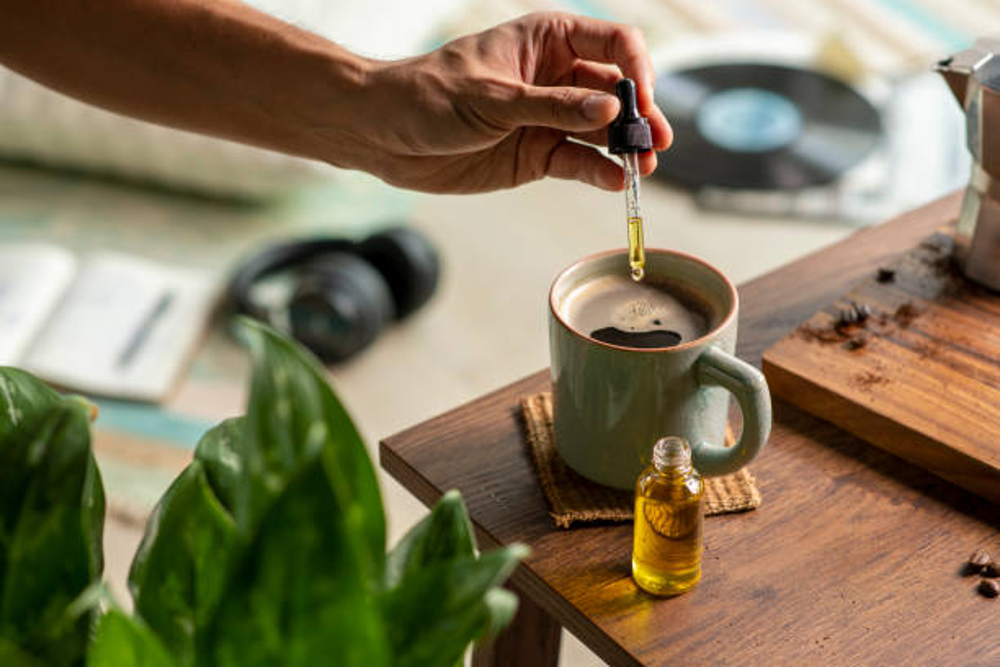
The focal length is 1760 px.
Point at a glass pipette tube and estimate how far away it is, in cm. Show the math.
Position in the image: (634, 216)
Edges: (629, 152), (638, 280)
Size in pixels = √((638 − 629)² + (280 − 152)²) = 128 px
Actual size ≈ 6.7 cm
Depth = focal length × actual size / size in pixels = 1760 × 6.7 / 128 = 92.1 cm
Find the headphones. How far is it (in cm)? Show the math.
Position in the image: (342, 288)
Edges: (231, 304), (440, 270)
Size in pixels = √((440 − 231)² + (304 − 270)²) = 212 px
Actual size ≈ 20.7 cm
Depth = focal length × actual size / size in pixels = 1760 × 20.7 / 212 = 171.8 cm
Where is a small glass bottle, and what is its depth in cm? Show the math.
Position in the image: (669, 520)
Edges: (665, 594), (672, 437)
Size in pixels = √((672 − 665)² + (594 − 437)²) = 157 px
Actual size ≈ 7.4 cm
Depth = focal length × actual size / size in pixels = 1760 × 7.4 / 157 = 83.0 cm
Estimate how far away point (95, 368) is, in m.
1.691
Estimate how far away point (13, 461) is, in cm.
65.3
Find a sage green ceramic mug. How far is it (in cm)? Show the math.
Position in the image: (652, 380)
Edges: (549, 350), (770, 412)
Size in pixels = √((770 − 549)² + (412 − 350)²) = 230 px
Actual size ≈ 11.3 cm
Depth = focal length × actual size / size in pixels = 1760 × 11.3 / 230 = 86.5 cm
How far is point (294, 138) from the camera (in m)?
1.066
